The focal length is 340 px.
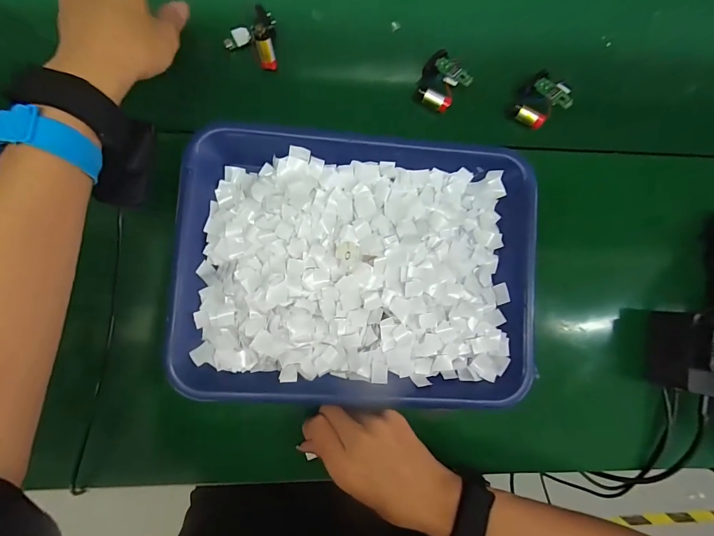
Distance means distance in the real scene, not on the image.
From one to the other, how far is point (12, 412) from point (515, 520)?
0.349 metres

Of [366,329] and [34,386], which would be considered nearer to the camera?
[34,386]

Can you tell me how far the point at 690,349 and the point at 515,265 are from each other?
18.1cm

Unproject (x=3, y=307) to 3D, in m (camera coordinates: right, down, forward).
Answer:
(-0.188, 0.021, 0.182)

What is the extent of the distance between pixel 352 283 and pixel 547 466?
1.218 feet

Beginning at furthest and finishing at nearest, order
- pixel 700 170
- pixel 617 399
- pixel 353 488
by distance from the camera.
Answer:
pixel 700 170 > pixel 617 399 > pixel 353 488

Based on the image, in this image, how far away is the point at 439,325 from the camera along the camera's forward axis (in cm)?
33.4

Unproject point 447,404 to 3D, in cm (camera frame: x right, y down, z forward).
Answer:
(8.4, 12.7, 31.8)

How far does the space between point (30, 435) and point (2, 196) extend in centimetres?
13.9

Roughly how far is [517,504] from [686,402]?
225mm

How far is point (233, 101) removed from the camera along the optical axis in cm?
42.5

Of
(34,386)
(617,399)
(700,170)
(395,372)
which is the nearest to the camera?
(34,386)

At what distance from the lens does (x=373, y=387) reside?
0.319 meters

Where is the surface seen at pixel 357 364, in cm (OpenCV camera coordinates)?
(0.1, 9.1, 32.2)

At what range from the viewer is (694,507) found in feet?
3.949

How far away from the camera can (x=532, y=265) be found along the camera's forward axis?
0.332m

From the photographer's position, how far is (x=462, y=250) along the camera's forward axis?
0.349 metres

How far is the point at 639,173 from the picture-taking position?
601 millimetres

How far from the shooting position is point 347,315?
0.330m

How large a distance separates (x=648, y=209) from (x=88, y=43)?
764mm

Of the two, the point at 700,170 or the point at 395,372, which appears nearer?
the point at 395,372

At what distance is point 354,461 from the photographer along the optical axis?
27.1cm

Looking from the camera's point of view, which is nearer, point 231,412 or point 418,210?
point 418,210
